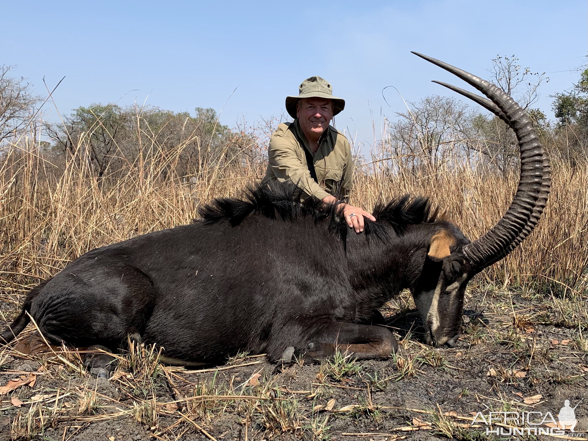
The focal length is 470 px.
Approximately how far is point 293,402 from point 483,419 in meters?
1.14

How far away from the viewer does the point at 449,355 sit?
3797 mm

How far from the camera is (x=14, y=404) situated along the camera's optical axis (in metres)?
3.01

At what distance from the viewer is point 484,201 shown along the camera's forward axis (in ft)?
20.4

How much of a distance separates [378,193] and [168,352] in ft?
14.3

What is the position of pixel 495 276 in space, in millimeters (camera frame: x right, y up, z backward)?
(2457, -683, -5699)

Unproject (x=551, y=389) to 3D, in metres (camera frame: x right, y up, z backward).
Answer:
(1.77, -1.16, -3.21)

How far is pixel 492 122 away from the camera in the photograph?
54.1 ft

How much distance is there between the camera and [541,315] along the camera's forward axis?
4523 mm

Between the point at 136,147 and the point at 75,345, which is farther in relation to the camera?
the point at 136,147

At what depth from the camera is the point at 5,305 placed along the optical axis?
5.00 metres

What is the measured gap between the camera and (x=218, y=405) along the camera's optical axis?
293 centimetres

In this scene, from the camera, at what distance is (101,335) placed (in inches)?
136

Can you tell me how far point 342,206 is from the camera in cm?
410

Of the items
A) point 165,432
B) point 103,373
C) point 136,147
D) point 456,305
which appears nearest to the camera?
point 165,432

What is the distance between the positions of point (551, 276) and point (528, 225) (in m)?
2.05

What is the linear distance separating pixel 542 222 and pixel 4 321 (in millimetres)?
5884

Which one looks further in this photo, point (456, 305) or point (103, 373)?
point (456, 305)

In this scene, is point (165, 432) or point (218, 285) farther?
point (218, 285)

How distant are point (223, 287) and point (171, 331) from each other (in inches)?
20.1

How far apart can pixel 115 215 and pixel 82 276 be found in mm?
3026

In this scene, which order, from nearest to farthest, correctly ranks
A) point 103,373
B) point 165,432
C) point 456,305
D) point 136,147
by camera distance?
point 165,432
point 103,373
point 456,305
point 136,147

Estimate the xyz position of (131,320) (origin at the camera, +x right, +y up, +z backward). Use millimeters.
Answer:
(-1205, -743, -3459)
